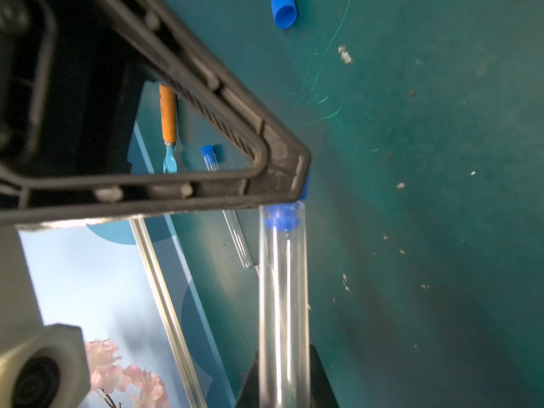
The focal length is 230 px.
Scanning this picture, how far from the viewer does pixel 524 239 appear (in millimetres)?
87

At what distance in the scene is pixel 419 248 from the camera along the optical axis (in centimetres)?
12.1

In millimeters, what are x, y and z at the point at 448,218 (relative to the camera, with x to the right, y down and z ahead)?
(87, 7, 108)

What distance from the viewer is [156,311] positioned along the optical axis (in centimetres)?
52.5

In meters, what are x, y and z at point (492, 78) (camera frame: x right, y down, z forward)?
(0.086, -0.046, 0.089)

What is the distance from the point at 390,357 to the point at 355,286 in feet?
0.164

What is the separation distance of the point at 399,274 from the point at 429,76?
0.099 metres

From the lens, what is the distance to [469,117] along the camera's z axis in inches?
3.78

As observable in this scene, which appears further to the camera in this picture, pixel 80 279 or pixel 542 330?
pixel 80 279

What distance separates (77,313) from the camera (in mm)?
475

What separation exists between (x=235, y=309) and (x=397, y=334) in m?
0.283

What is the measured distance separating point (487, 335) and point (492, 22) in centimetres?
12.6

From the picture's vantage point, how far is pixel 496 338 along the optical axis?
0.099 m

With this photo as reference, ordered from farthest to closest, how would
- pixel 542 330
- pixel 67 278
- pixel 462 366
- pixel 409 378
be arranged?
pixel 67 278 > pixel 409 378 > pixel 462 366 > pixel 542 330

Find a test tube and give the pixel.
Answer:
(283, 300)

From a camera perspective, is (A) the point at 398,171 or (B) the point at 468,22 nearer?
(B) the point at 468,22

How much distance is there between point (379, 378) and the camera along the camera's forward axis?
15.9cm

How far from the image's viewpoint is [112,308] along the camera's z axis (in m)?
0.498
